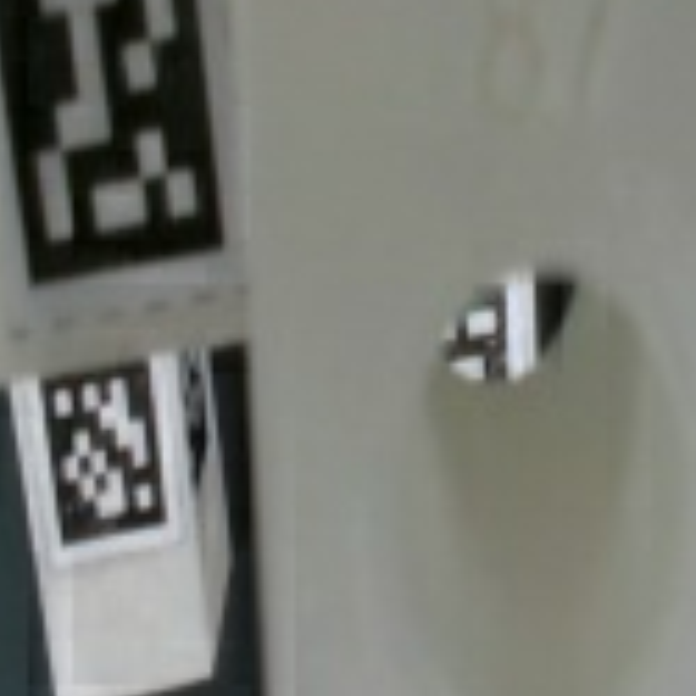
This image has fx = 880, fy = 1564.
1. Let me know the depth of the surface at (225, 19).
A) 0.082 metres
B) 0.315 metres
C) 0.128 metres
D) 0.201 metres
A) 0.082 metres
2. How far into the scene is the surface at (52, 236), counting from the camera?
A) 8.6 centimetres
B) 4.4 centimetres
A) 8.6 centimetres
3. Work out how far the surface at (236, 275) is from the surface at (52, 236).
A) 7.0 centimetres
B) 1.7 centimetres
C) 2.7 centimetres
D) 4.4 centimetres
B) 1.7 centimetres
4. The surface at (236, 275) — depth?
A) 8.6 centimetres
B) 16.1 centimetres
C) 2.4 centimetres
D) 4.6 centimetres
A) 8.6 centimetres
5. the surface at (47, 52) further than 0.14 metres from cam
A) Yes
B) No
B) No
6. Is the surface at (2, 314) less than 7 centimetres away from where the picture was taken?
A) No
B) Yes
A) No
